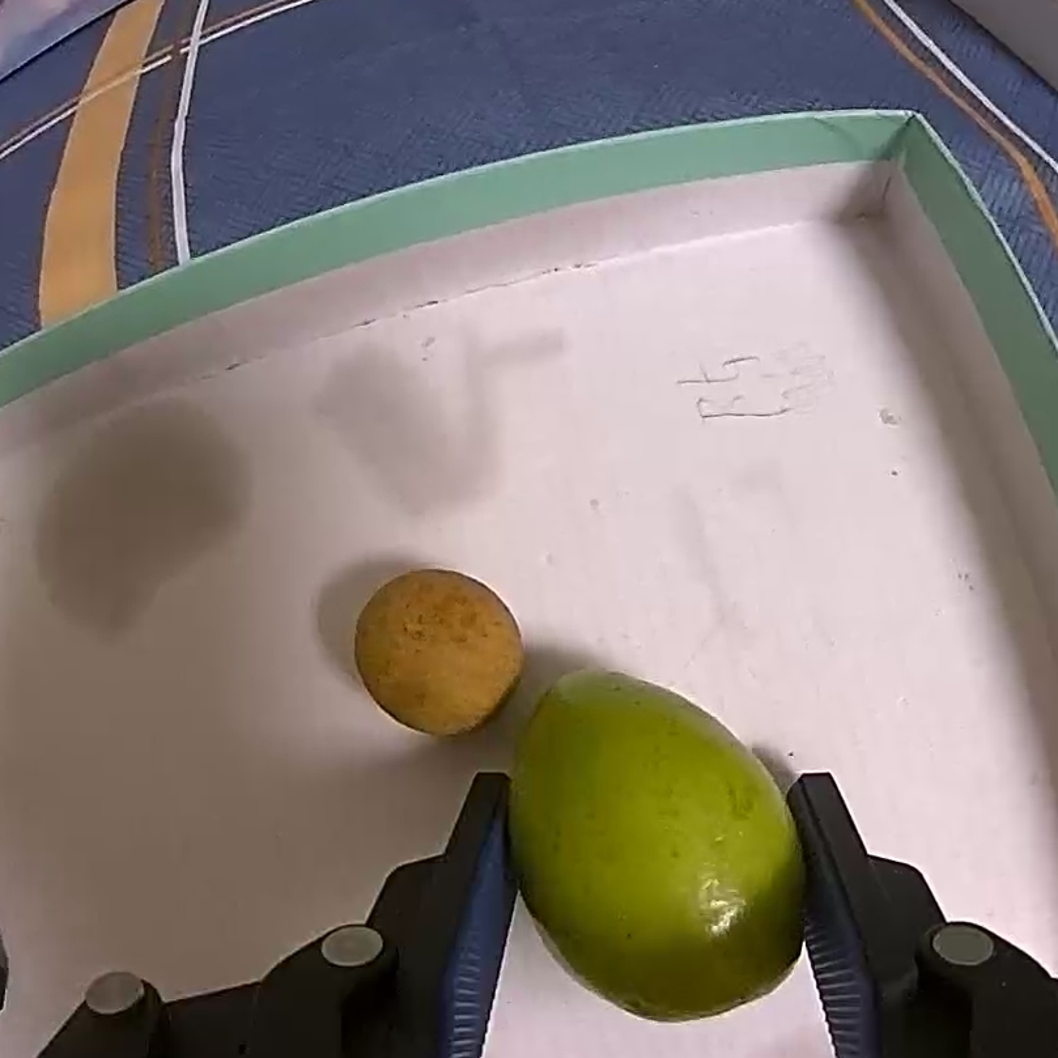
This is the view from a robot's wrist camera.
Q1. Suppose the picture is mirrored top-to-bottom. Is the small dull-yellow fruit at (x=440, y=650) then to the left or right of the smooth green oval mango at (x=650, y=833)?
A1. Left.

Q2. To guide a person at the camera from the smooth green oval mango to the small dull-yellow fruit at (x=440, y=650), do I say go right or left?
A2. Left.

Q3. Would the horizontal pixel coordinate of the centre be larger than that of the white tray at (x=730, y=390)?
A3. No.

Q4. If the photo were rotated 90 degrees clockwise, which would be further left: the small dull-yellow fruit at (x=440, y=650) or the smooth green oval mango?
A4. The smooth green oval mango.

